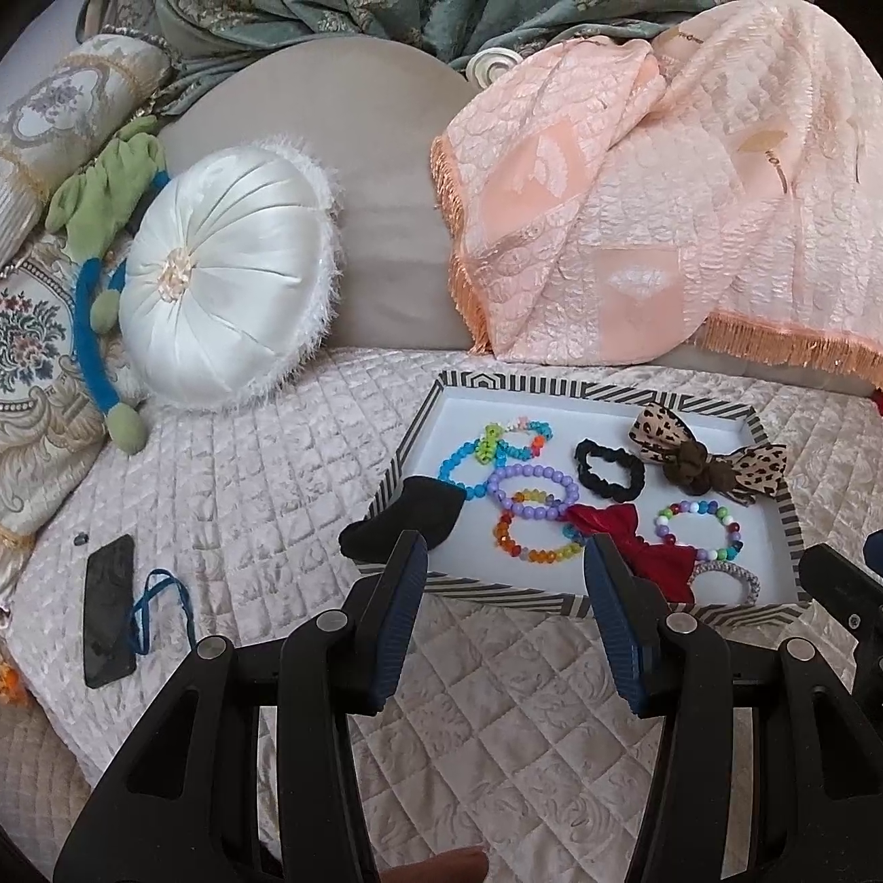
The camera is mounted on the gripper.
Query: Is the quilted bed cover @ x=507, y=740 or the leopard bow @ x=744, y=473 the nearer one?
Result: The quilted bed cover
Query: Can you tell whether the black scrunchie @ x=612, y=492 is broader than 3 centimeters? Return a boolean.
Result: True
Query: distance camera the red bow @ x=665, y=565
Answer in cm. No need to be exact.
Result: 27 centimeters
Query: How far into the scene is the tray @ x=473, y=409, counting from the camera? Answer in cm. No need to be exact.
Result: 43 centimeters
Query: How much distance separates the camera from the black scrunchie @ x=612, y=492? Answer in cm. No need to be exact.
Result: 33 centimeters
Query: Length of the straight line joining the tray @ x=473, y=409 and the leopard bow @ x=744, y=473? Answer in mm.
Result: 272 millimeters
